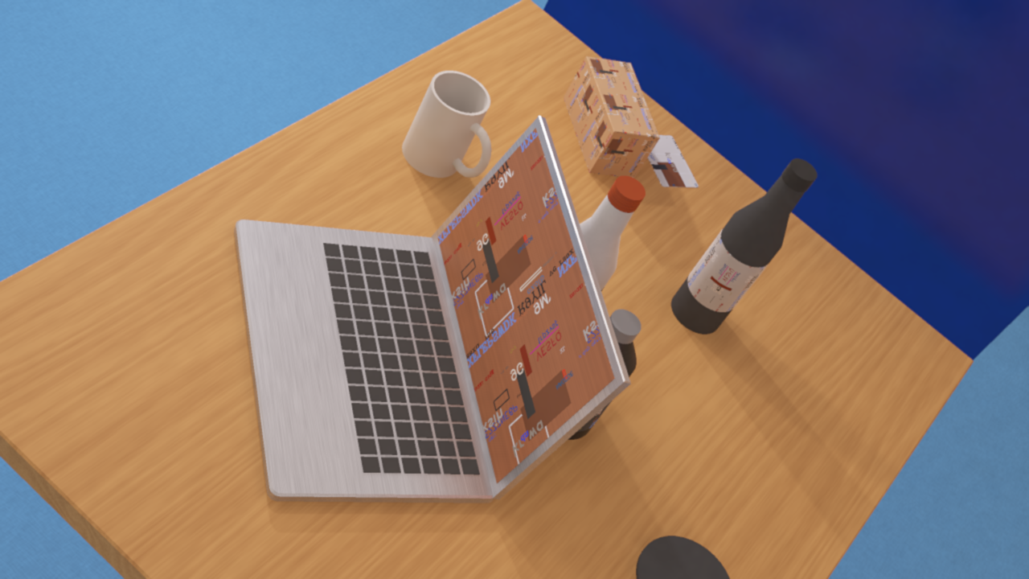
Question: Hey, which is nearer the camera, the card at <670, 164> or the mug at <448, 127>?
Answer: The mug is closer.

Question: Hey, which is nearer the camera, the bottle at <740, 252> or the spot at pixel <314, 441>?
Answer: The spot at pixel <314, 441> is closer.

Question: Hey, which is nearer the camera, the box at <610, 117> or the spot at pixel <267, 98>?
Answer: The box at <610, 117> is closer.

